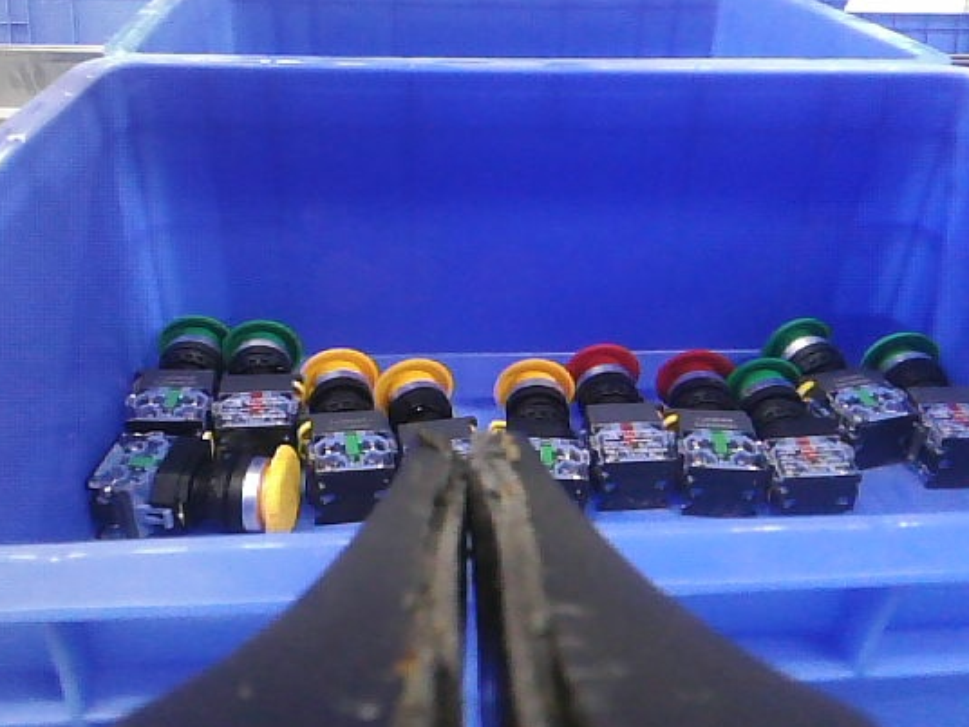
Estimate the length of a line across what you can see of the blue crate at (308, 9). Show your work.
True span ≈ 43.3 cm
Edges: (149, 6), (851, 18)
Apparent span = sqrt((851 - 149)^2 + (18 - 6)^2) = 702 px
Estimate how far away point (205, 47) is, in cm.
60.2
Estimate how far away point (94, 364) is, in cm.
35.9
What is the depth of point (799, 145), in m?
0.44
